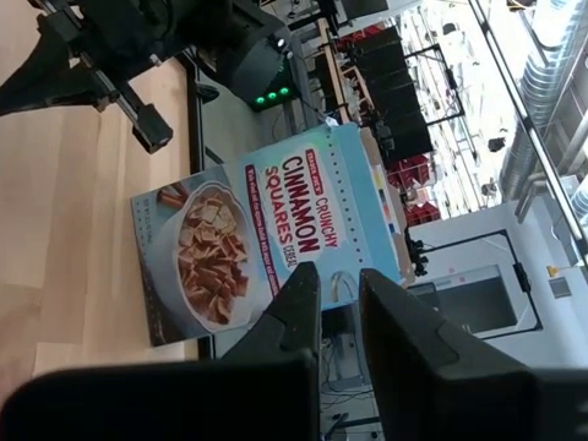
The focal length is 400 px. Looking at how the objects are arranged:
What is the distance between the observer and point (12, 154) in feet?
1.308

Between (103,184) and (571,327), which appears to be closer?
(103,184)

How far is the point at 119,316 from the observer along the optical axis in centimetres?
46.1

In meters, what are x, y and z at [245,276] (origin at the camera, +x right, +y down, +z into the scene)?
(-0.054, 0.064, 0.461)

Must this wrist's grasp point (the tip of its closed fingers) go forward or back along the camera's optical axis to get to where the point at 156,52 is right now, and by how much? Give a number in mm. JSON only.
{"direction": "forward", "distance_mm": 216}

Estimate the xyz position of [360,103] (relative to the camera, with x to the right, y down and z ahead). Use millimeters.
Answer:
(611, -1061, 3576)

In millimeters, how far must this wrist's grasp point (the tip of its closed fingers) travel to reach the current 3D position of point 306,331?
43

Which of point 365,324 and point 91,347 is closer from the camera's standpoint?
point 365,324

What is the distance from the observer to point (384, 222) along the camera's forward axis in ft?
1.378

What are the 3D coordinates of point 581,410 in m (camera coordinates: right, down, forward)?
(0.027, 0.018, 0.036)

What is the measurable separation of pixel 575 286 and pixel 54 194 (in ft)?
15.181

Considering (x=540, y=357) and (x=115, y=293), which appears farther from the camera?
(x=540, y=357)

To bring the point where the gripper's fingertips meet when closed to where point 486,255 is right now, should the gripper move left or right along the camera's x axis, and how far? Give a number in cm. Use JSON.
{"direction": "right", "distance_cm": 202.2}

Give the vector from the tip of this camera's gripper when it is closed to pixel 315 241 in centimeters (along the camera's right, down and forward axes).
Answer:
(0.8, 0.6, 33.2)

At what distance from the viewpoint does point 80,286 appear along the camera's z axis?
16.77 inches

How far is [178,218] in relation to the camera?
506 millimetres

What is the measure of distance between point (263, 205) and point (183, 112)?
0.377 metres

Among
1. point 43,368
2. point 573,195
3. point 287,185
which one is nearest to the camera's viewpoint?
point 43,368

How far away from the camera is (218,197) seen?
0.490m

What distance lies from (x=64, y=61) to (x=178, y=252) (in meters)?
0.240

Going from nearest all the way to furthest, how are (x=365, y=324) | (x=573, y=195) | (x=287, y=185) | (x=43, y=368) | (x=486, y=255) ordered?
1. (x=365, y=324)
2. (x=43, y=368)
3. (x=287, y=185)
4. (x=573, y=195)
5. (x=486, y=255)

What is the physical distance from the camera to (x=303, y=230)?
1.461ft

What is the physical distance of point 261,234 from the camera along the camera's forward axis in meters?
0.461

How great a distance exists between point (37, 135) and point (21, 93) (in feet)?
0.396

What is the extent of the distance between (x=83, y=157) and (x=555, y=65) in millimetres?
3950

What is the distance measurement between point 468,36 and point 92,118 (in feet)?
15.720

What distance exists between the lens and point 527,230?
411.1cm
